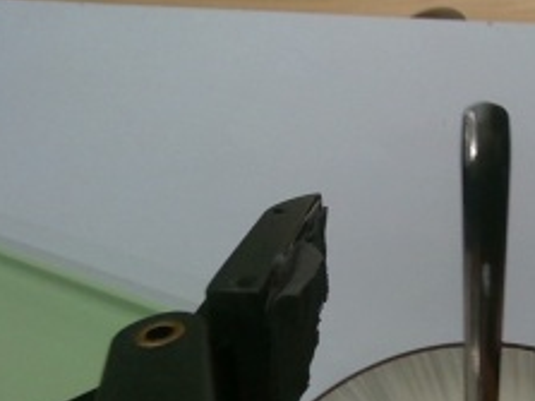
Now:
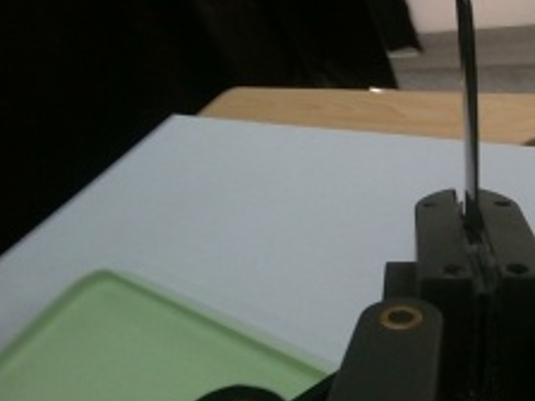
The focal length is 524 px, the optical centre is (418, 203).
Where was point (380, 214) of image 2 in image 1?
[236, 108]
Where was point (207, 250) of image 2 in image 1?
[12, 167]
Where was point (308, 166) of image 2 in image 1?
[144, 54]
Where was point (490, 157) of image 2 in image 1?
[372, 34]
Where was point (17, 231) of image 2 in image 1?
out of view
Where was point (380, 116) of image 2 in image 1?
out of view
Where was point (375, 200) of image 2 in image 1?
[230, 91]
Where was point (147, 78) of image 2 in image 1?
out of view
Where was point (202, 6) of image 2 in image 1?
out of view
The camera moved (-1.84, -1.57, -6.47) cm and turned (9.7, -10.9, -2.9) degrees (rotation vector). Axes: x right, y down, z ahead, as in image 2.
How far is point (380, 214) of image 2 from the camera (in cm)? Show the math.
Same point in image 1: (236, 108)
Lens distortion: small
With the camera's turn undone = (236, 108) rotated by (-9.7, 10.9, 2.9) degrees = (347, 194)
Parallax in x = 347 - 380 = -33 px
Pixels from centre = 347 - 418 = -71 px
Depth = (focal length * move right - pixels from centre * move ahead) / parallax = (524 * (-1.84) - (-71) * (-6.47)) / (-33) = (-964.16 - 459.37) / (-33) = -1423.53 / (-33) = 43.1 cm
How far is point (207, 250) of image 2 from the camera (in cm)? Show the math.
Same point in image 1: (12, 167)
Lens distortion: too large to triangulate
Depth: about 47.5 cm
